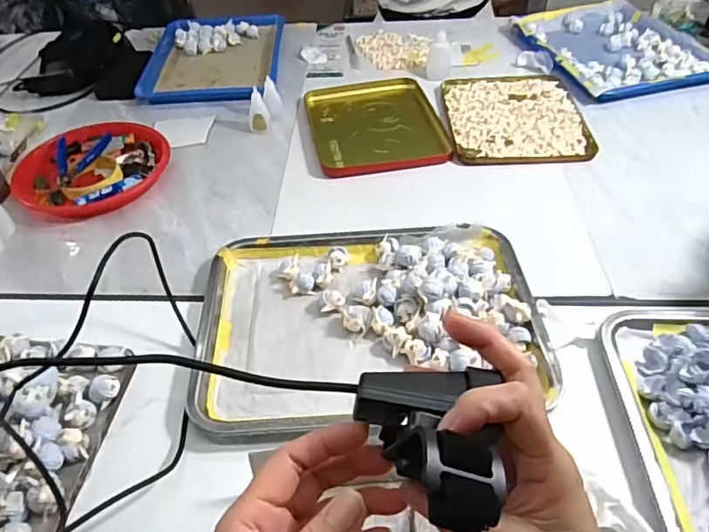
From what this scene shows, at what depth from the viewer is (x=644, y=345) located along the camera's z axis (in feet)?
1.81

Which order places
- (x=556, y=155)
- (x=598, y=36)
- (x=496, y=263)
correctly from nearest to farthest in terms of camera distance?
(x=496, y=263), (x=556, y=155), (x=598, y=36)

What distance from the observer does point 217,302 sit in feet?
1.98

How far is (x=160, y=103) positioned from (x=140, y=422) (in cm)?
66.8

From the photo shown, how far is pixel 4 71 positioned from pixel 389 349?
1.12 metres

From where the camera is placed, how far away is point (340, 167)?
80.2 centimetres

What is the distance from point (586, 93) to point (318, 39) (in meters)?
0.55

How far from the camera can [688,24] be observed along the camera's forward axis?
3.450ft

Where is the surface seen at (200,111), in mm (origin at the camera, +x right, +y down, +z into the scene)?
(-268, -268, 946)

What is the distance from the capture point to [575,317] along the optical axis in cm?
57.9

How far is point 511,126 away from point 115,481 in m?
0.70

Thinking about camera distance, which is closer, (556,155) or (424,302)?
(424,302)

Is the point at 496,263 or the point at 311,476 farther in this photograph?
the point at 496,263

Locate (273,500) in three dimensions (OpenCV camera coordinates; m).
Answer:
(-0.038, 0.108, 0.254)

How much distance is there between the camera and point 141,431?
1.672 feet

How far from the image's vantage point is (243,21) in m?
1.17

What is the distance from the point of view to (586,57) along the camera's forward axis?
0.98 m

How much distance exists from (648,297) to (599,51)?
23.11 inches

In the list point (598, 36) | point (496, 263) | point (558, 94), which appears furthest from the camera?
point (598, 36)

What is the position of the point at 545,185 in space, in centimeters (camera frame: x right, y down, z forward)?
(25.4, -10.7, 74.6)

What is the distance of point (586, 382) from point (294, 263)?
1.077 feet

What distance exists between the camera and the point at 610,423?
19.52 inches

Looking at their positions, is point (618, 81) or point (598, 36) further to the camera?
point (598, 36)
